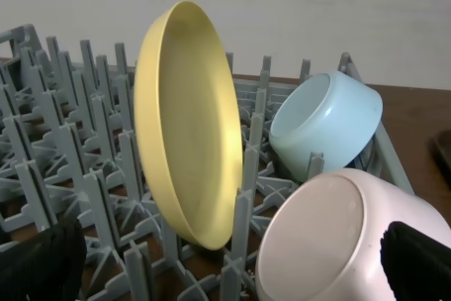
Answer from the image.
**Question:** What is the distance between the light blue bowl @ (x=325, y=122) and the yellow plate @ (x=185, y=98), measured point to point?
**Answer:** Approximately 4.7 inches.

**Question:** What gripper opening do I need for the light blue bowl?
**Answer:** Approximately 4.1 inches.

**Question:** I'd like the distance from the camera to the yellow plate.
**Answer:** Approximately 10.3 inches.

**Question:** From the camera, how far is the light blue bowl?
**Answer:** Approximately 10.8 inches.

